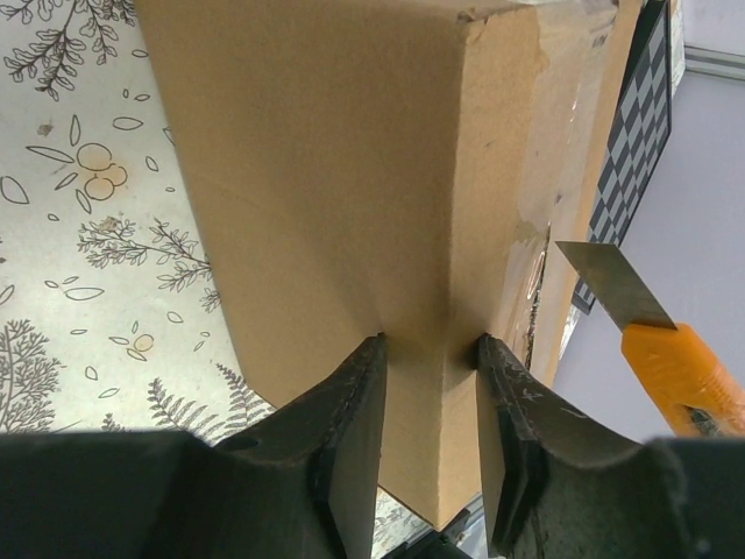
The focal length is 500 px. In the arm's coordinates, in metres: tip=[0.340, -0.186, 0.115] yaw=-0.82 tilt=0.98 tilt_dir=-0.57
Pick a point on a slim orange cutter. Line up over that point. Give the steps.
Slim orange cutter: pixel (703, 402)
Spot straight below the gripper: (436, 347)
Offset right in the image ~ 0.027 m
Offset up in the image ~ -0.002 m
Image right, in the arm's axes = (cos(yaw), sin(yaw)) = (cos(-0.82), sin(-0.82)) = (0.682, -0.731)
Image up, in the arm's axes = (-sin(yaw), cos(yaw)) = (0.731, 0.682)
Move = offset right * image right + offset up * image up = 0.027 * (0.682, -0.731) + (-0.002) * (0.731, 0.682) = (0.017, -0.021) m
Goal = tip + move = (0.340, -0.186) + (0.017, -0.021) = (0.357, -0.207) m
Distance to move = sqrt(0.017**2 + (-0.021)**2) = 0.027 m
Lined up to begin with (within 0.02 m)? 0.027 >= 0.02, so no
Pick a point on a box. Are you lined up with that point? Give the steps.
Box: pixel (381, 134)
Spot straight below the gripper: (436, 347)
Offset right in the image ~ -0.007 m
Offset up in the image ~ 0.066 m
Image right, in the arm's axes = (cos(yaw), sin(yaw)) = (cos(-0.82), sin(-0.82)) = (0.682, -0.731)
Image up, in the arm's axes = (-sin(yaw), cos(yaw)) = (0.731, 0.682)
Move = offset right * image right + offset up * image up = -0.007 * (0.682, -0.731) + 0.066 * (0.731, 0.682) = (0.043, 0.050) m
Goal = tip + move = (0.340, -0.186) + (0.043, 0.050) = (0.383, -0.136) m
Distance to move = sqrt(0.043**2 + 0.050**2) = 0.066 m
Lined up (within 0.02 m)? 0.066 >= 0.02, so no
